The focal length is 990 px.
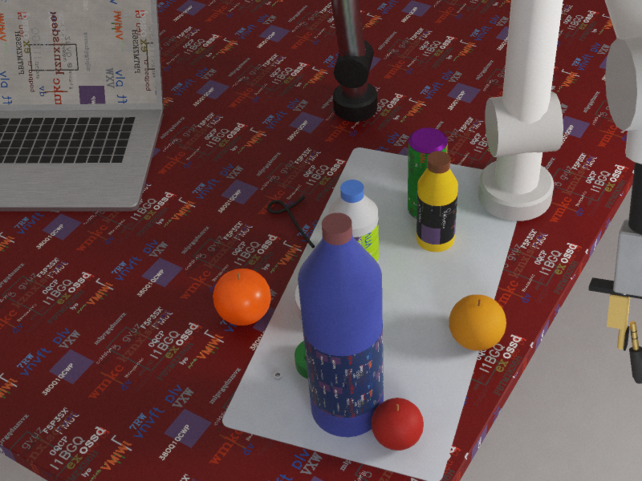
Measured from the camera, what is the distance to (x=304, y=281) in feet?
3.325

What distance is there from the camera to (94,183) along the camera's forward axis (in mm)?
1489

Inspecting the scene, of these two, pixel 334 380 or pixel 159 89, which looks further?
pixel 159 89

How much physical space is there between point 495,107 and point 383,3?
23.08 inches

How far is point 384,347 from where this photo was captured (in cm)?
125.5

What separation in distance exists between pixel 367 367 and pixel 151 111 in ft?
2.337

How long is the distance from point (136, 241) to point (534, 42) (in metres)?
0.616

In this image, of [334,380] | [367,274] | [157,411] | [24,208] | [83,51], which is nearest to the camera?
[367,274]

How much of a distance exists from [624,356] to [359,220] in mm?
1120

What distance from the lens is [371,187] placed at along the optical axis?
57.72 inches

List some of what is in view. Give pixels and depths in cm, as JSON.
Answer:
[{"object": "laptop", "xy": [78, 103], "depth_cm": 161.7}, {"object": "bottle", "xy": [342, 329], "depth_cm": 102.2}, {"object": "plug", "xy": [635, 354], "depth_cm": 96.8}]

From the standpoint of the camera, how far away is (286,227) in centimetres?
141.9

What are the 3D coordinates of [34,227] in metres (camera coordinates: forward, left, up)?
(1.447, 0.419, 0.019)

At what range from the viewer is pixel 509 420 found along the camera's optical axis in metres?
2.059

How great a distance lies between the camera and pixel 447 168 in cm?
127.9

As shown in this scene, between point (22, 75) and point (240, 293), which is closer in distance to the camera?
point (240, 293)

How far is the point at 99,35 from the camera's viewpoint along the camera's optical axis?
1.585 meters

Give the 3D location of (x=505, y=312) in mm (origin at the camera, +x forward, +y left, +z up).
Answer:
(1286, -241, -94)
